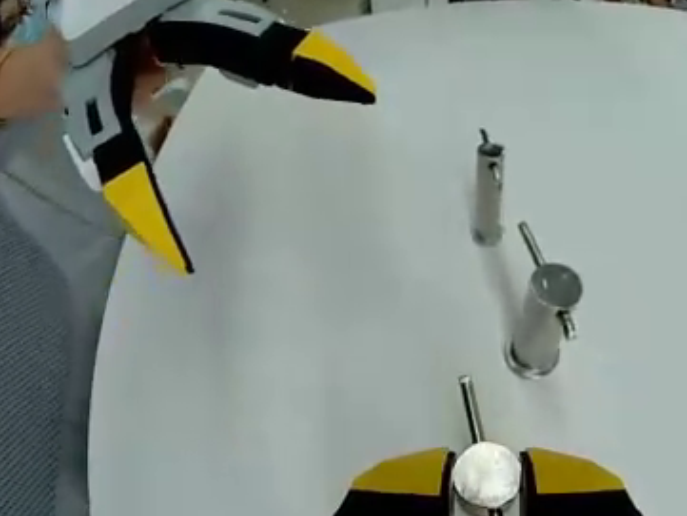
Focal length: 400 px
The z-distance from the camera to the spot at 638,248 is 0.188 m.
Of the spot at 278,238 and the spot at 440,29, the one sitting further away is the spot at 440,29.
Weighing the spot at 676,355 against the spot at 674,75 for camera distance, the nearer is the spot at 676,355.
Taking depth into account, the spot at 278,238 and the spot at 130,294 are 0.127 m apart.
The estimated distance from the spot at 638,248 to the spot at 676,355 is 0.071 m.
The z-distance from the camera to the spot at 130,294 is 0.272 m.
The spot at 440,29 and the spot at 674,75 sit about 0.271 m from each other.
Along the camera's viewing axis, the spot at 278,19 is 0.184 m out.
